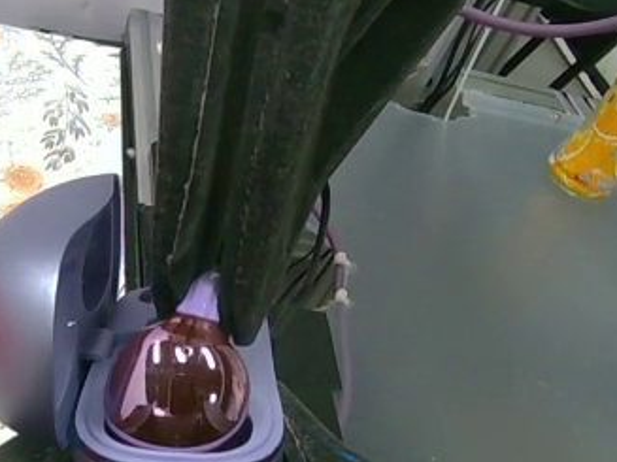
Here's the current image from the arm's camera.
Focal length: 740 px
Distance of pixel x=440, y=461 from the lens? (in mm) Roughly is fine.
465
I want to know how far pixel x=427, y=29 is from the camera. (in mm) Roughly is fine.
130
If I drew a straight line from pixel x=159, y=65 to pixel x=410, y=165, how long would it be? (in mm) Roughly is fine.
241
What's the distance from my viewpoint to pixel x=410, y=165? (in mm) Roughly is fine.
693
What's the range from the camera to pixel x=153, y=129? (in mm) Roughly is fine.
585
